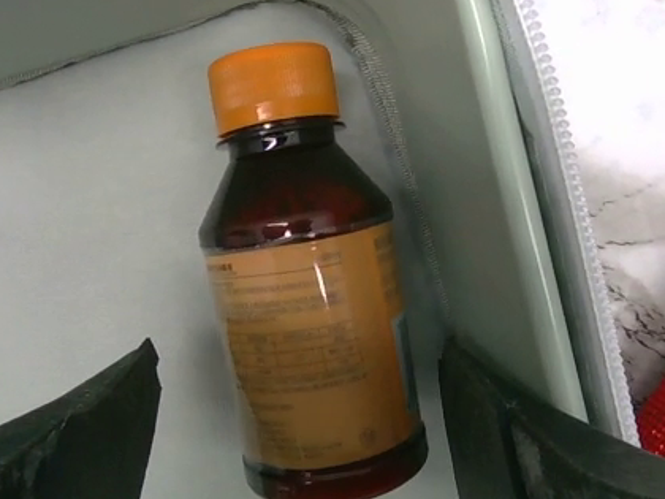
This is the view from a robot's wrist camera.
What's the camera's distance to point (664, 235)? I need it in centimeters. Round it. 18
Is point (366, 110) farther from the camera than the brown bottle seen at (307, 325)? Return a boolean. true
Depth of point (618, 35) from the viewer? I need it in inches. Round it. 7
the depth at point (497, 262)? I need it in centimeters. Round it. 11
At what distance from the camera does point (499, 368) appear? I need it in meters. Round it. 0.13
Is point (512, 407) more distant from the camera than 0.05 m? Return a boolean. true
